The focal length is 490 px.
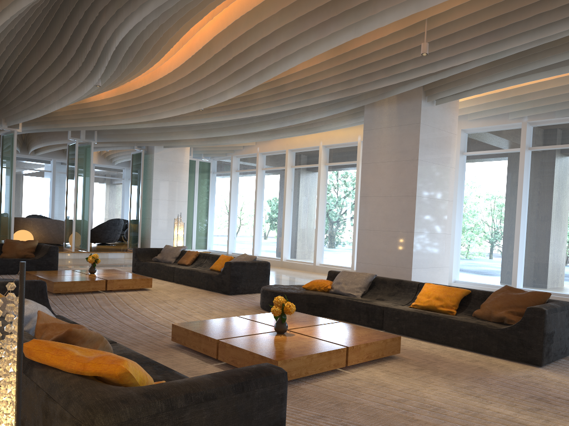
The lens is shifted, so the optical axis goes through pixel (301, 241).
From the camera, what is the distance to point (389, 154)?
8.86m

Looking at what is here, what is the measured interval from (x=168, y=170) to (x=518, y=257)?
10731 mm

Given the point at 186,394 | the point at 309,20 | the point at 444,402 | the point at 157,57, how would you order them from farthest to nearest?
the point at 157,57 → the point at 309,20 → the point at 444,402 → the point at 186,394

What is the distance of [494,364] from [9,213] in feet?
42.5

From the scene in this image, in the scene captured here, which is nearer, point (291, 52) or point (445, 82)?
point (291, 52)

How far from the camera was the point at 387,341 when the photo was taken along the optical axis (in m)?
4.68

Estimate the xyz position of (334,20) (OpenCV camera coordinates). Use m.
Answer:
(0.39, -2.63, 5.84)

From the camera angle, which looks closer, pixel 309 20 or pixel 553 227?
pixel 309 20

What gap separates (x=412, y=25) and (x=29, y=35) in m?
5.75

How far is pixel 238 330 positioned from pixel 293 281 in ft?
21.1

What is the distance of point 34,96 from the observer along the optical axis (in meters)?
10.9

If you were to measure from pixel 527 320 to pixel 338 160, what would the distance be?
30.0ft

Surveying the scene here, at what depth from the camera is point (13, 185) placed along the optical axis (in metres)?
12.9

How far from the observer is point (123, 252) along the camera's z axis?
15.1 meters

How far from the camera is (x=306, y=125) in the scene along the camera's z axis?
11.7 metres

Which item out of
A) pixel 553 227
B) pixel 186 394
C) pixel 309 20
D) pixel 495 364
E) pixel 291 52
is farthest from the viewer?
pixel 553 227

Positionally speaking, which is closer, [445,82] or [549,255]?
[445,82]

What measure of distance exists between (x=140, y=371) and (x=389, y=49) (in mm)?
6250

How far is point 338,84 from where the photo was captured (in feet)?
27.4

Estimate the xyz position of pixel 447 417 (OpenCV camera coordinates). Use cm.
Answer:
(98, 119, 332)

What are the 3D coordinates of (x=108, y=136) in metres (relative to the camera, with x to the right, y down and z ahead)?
(-5.71, -3.12, 14.58)

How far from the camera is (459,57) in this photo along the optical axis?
6510mm

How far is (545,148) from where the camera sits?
9.44m
